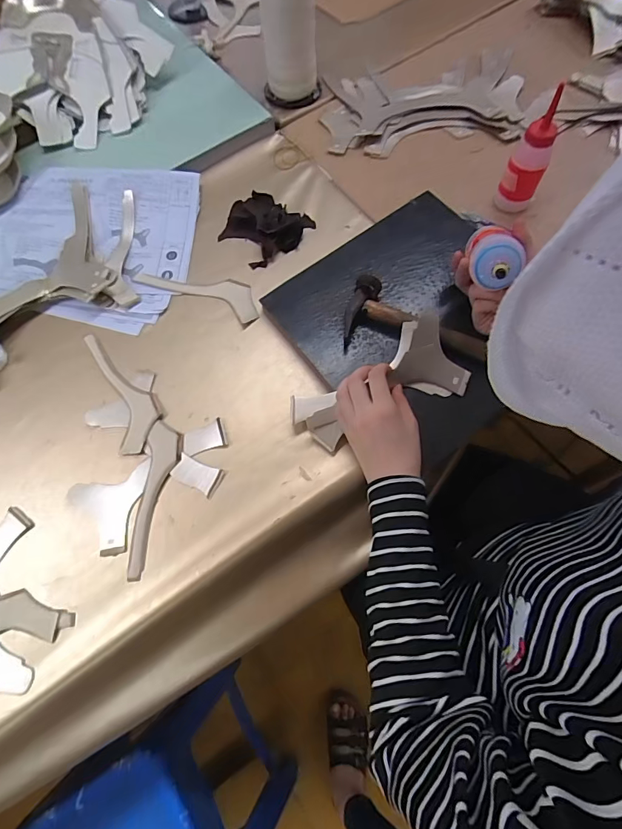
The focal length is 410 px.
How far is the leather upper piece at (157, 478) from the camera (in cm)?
47.7
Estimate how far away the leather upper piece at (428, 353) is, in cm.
46.8
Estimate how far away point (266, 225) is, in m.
0.581
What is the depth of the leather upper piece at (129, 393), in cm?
52.7
